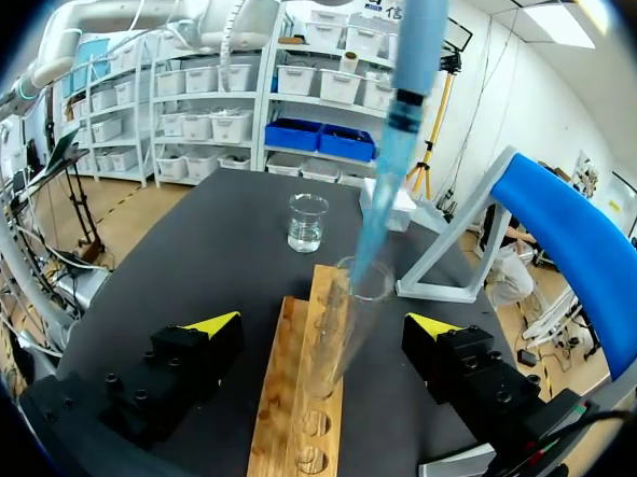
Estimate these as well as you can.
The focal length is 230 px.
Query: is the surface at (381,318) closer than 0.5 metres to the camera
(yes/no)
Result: Yes.
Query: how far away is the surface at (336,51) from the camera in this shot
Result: Roughly 1.21 metres from the viewpoint.
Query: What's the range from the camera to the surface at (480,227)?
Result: Depth: 2.26 metres.
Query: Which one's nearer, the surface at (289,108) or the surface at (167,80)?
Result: The surface at (167,80) is nearer the lens.
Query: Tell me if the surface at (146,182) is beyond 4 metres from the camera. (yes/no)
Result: No.
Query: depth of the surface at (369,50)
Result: That's 1.21 metres.
